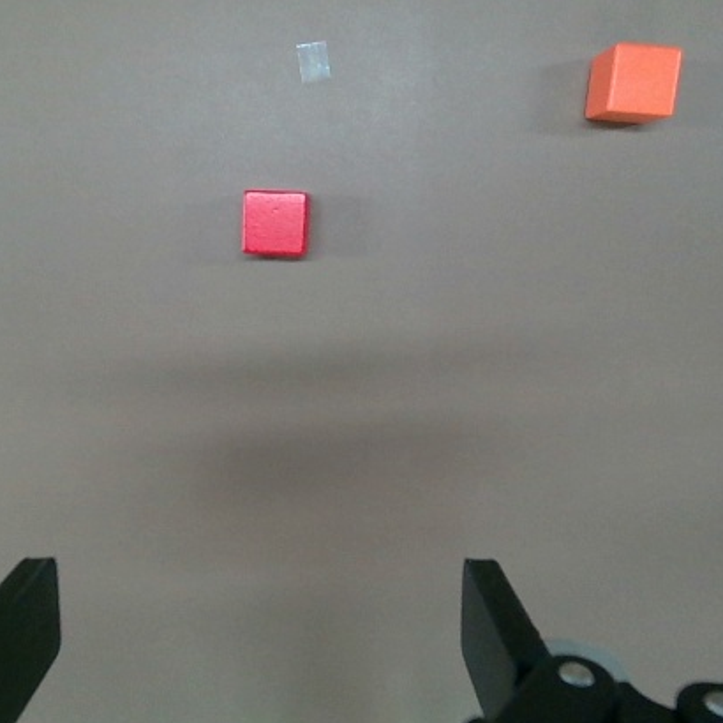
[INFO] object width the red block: 5 centimetres
